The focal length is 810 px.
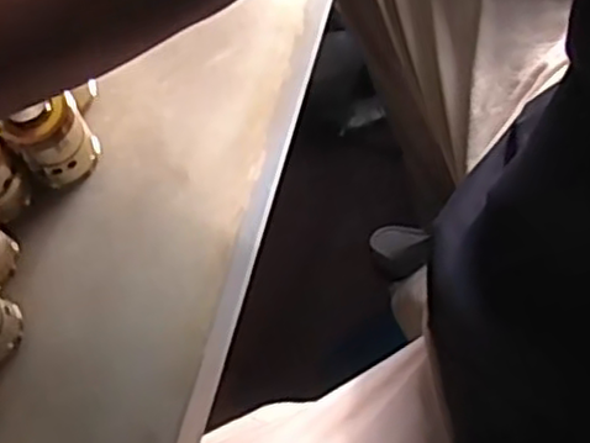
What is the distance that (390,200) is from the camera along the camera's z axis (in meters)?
1.272

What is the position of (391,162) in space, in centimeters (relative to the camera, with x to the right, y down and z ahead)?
(15.4, -9.4, 128.5)

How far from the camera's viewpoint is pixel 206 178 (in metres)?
0.462

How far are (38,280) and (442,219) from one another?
26.5 cm

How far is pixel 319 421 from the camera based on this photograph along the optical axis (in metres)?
0.604

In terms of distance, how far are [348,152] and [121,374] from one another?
88.2 centimetres

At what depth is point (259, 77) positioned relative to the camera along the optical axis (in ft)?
1.587

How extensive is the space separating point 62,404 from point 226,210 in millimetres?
131

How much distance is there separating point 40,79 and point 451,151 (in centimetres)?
45.8

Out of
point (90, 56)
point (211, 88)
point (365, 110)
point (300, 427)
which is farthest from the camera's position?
point (365, 110)

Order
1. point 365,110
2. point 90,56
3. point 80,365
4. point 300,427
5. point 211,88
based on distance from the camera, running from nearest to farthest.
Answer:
point 90,56
point 80,365
point 211,88
point 300,427
point 365,110

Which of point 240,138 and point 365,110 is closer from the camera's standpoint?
point 240,138

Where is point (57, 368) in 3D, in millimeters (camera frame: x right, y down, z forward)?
(-122, 75, 428)

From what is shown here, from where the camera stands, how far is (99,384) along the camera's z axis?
42.6 centimetres

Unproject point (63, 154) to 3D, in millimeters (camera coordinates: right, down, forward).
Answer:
(-119, -34, 422)

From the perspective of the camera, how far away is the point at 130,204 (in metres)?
0.460

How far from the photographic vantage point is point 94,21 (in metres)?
0.328

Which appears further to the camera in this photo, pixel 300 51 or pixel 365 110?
pixel 365 110

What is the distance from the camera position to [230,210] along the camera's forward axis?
0.457 metres

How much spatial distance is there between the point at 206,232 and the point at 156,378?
0.272ft

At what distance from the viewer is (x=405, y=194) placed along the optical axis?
1.276 meters

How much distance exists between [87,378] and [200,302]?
0.227ft

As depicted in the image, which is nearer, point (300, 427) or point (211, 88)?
point (211, 88)
